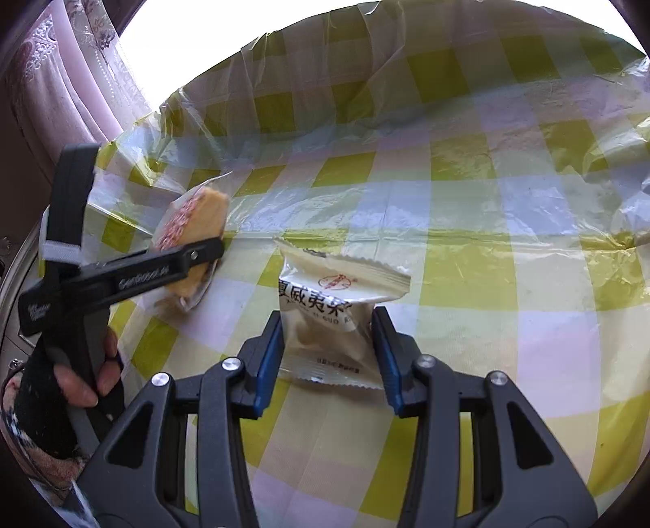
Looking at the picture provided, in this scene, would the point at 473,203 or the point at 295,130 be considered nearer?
the point at 473,203

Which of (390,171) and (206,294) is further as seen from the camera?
(390,171)

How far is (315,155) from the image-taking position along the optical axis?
0.894 feet

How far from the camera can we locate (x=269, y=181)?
269 mm

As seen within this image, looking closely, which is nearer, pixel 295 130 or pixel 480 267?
pixel 480 267

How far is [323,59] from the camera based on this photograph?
229 mm

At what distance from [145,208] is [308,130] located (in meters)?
0.272

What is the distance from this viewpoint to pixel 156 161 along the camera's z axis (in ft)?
1.066

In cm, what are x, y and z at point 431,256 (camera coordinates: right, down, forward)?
(6.0, 0.1, 13.7)

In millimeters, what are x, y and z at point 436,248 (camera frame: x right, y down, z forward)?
(64, -4, 139)

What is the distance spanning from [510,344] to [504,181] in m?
0.122

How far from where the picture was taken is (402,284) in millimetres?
101

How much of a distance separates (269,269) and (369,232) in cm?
7.5

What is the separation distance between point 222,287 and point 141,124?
1.326 feet

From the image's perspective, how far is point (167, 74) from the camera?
0.407 m

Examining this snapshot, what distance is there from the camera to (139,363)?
0.158 m

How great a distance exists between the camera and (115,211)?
0.919 ft

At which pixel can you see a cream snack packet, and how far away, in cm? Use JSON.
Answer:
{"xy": [333, 313], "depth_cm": 10.0}

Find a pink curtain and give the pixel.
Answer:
(60, 81)
